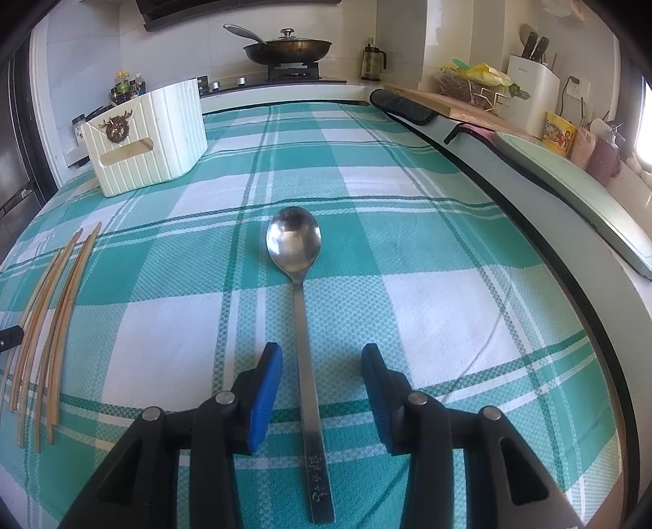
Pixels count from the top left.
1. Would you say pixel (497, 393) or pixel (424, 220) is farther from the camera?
pixel (424, 220)
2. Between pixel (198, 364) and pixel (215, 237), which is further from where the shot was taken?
pixel (215, 237)
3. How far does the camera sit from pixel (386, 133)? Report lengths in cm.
40.2
